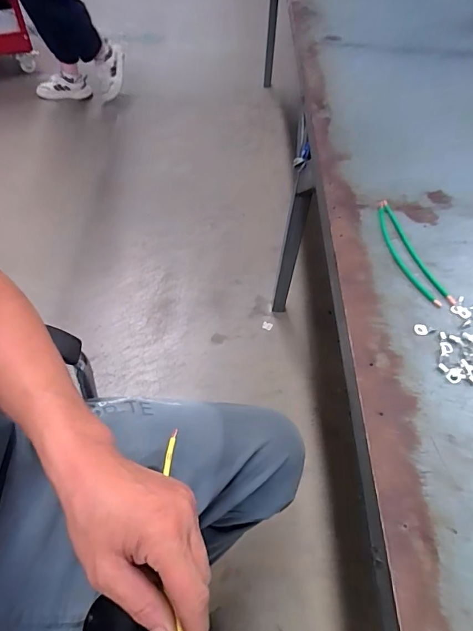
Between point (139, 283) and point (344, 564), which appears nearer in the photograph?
point (344, 564)

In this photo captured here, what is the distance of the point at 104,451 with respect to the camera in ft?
1.060

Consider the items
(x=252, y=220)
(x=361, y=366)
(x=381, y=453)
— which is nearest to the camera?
(x=381, y=453)

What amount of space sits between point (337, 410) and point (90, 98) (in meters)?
1.792

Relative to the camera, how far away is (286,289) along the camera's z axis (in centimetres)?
120.1

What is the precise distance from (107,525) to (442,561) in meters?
0.281

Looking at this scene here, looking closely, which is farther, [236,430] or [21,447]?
[236,430]

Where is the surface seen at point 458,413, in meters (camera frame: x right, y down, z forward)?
(0.235, 0.104, 0.426)

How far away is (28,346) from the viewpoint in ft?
1.204

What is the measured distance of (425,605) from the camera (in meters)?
0.327

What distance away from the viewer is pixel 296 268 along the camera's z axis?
1124mm

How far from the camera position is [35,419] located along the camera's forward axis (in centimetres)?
32.3

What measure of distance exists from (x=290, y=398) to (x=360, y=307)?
651 mm

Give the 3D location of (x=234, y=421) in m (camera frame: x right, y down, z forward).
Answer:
(-0.003, 0.142, 0.545)

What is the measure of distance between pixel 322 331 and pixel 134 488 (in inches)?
38.24

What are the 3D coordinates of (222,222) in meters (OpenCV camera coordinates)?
(-0.050, -0.343, 1.482)

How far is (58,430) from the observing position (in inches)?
12.58

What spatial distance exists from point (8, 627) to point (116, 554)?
0.185m

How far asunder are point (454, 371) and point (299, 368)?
2.303 feet

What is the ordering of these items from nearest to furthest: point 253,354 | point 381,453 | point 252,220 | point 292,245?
point 381,453 < point 292,245 < point 253,354 < point 252,220

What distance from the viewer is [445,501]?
0.375m

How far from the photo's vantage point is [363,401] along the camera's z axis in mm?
432
